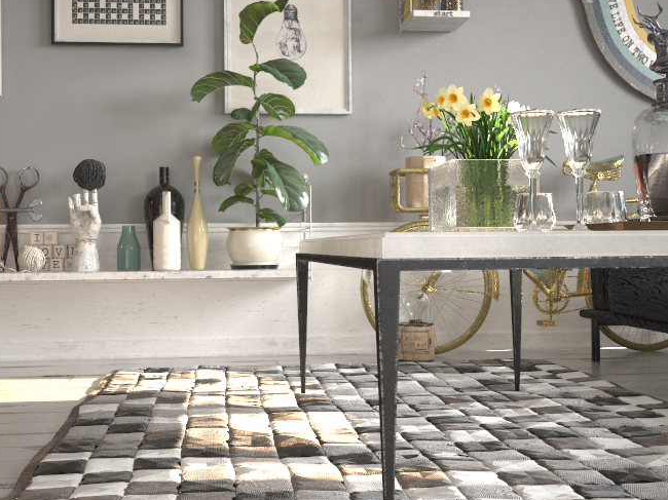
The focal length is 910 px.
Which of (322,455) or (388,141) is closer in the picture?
(322,455)

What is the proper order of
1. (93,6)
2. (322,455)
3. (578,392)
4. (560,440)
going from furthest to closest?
1. (93,6)
2. (578,392)
3. (560,440)
4. (322,455)

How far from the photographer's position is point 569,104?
14.2 ft

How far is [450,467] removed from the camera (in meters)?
1.90

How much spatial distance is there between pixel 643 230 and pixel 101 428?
1.44 m

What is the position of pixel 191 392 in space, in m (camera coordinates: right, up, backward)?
(-0.46, -0.46, -2.96)

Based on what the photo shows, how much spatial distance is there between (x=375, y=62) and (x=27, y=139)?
161 centimetres

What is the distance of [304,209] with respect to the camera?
4142 millimetres

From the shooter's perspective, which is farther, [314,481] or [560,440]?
[560,440]

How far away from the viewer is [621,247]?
150cm

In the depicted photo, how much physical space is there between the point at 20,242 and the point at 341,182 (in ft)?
4.79

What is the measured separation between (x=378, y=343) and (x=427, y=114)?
952 mm

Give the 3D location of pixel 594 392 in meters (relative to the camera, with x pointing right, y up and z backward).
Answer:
(0.80, -0.44, -2.84)

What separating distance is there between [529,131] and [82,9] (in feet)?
9.43

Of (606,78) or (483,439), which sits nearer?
(483,439)

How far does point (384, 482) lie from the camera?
4.75 ft

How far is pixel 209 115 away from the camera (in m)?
4.09

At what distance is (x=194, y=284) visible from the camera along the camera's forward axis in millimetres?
4086

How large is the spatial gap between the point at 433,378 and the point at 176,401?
37.4 inches

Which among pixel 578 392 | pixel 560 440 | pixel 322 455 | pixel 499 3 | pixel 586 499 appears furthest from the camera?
pixel 499 3

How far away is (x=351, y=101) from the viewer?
4.18 meters

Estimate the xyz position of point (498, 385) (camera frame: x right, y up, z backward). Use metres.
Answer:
(0.55, -0.45, -3.04)

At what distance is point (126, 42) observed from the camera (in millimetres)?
4012
